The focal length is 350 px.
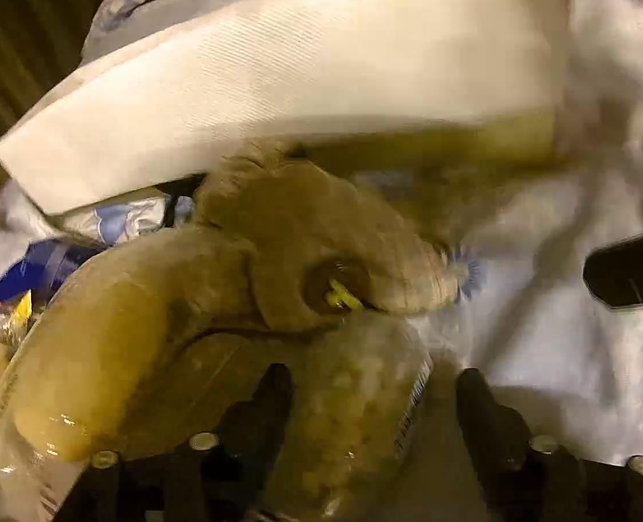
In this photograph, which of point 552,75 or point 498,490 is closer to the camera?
point 498,490

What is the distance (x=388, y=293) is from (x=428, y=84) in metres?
0.070

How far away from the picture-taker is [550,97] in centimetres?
10.4

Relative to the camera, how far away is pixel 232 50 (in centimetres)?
9.6

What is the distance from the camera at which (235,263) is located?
0.105m

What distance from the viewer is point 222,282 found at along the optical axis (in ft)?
0.343

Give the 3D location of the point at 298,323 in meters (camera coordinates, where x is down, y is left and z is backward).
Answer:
(0.018, 0.007, -0.104)

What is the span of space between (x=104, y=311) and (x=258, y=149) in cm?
7.2

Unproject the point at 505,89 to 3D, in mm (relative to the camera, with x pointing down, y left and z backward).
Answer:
(-62, -62, -103)

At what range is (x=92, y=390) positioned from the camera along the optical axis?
0.083m

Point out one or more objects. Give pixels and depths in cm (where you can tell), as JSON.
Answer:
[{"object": "white fabric box", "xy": [298, 83], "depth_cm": 10.5}, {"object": "brown plush toy", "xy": [310, 243], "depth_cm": 10.2}, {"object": "dark blue packet", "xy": [40, 266]}, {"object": "clear jar", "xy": [350, 428]}]

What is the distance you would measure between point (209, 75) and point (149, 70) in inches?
0.90

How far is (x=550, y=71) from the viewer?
9.6 cm

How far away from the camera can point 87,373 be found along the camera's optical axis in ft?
0.276

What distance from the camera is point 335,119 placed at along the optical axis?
0.116 metres

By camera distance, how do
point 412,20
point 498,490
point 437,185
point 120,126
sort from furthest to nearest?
point 437,185, point 120,126, point 412,20, point 498,490

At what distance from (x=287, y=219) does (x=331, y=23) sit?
0.061 meters

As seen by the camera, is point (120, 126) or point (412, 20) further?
point (120, 126)
